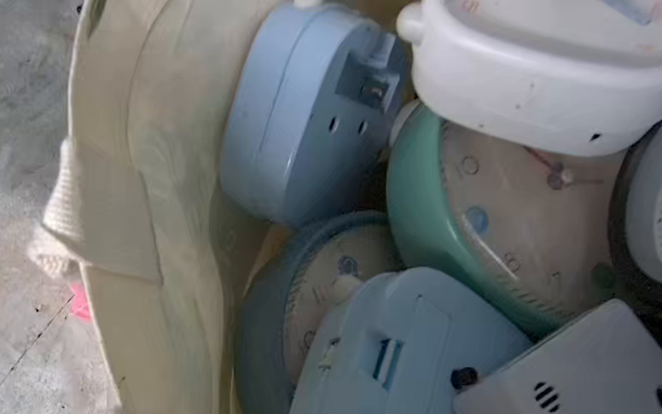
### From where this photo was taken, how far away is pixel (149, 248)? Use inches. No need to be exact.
7

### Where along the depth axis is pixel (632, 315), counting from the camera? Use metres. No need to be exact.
0.22

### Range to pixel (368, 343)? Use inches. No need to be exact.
8

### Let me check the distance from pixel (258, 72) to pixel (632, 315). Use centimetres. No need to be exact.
16

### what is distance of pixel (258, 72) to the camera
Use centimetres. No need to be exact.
25

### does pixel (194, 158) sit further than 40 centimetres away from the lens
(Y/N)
N

